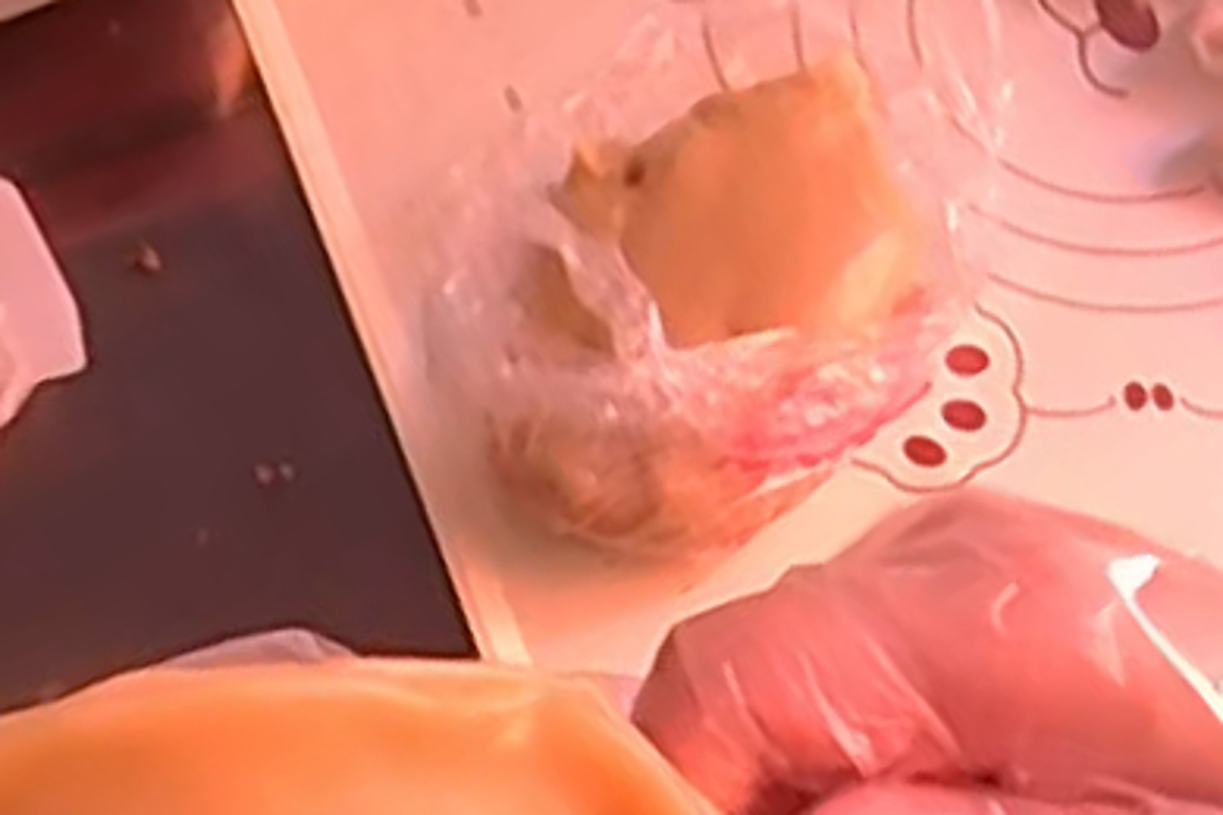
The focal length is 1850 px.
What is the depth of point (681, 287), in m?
0.647
